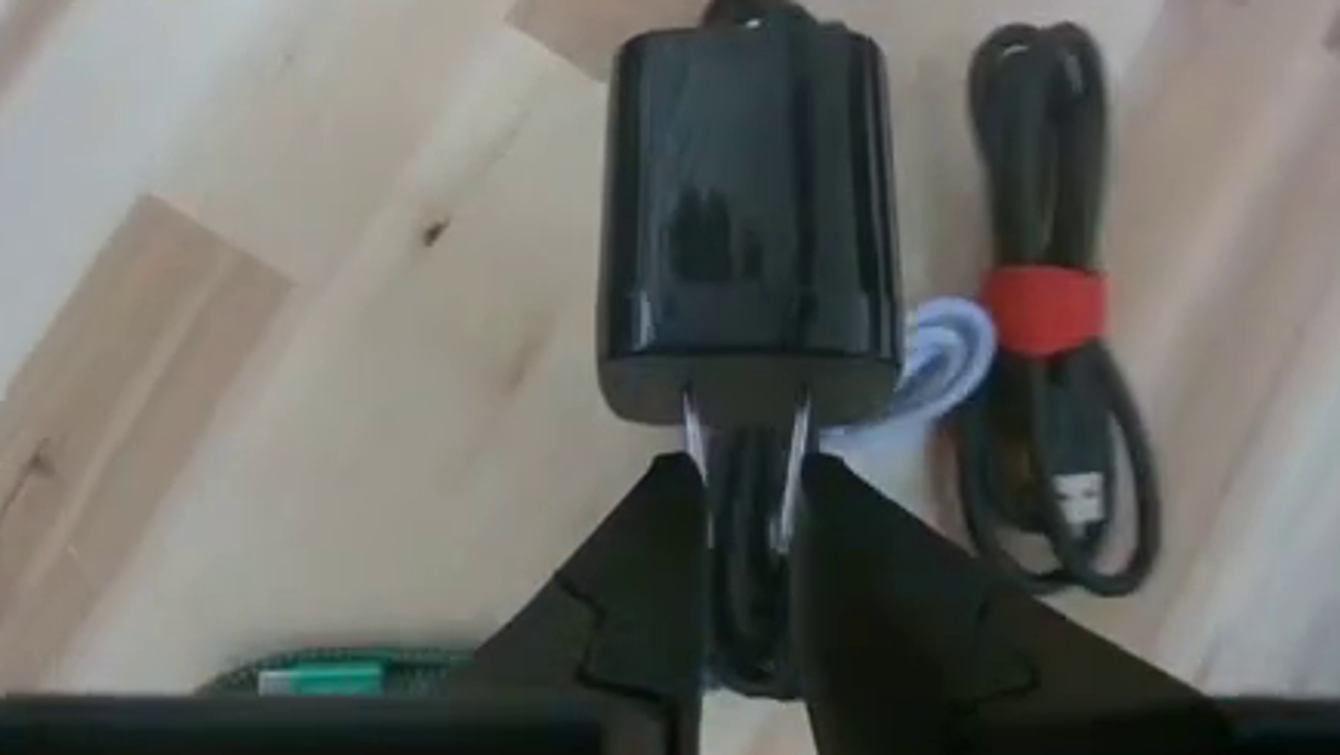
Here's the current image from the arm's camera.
Could a parallel gripper set to 5 centimetres close around the red strap? Yes or no?
Answer: Yes.
Camera-to-red strap range in cm? Leave out the unit.
Answer: 21.7
